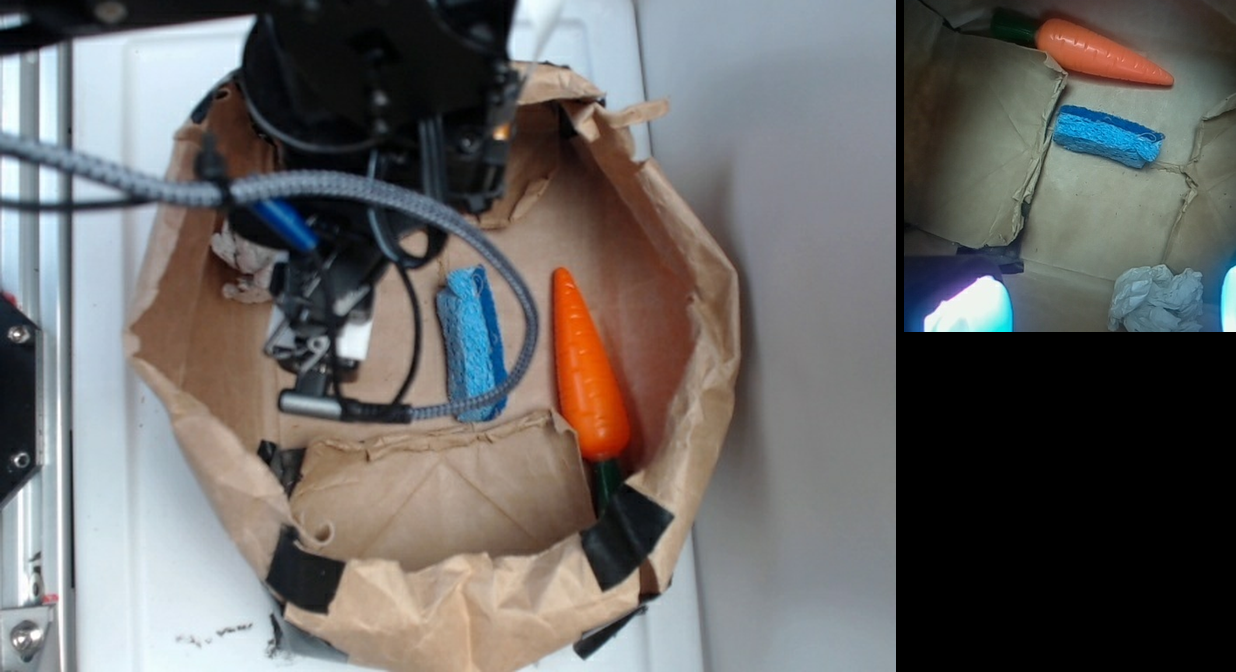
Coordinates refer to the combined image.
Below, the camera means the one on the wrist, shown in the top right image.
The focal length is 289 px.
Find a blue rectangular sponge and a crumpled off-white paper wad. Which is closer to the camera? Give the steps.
Blue rectangular sponge: at (1108, 135), depth ≈ 17.6 cm
Crumpled off-white paper wad: at (1158, 311), depth ≈ 14.6 cm
Depths: 14.6 < 17.6
Closer to the camera: crumpled off-white paper wad
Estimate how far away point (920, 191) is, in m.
0.210
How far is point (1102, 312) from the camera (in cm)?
18.5
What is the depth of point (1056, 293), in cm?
19.7
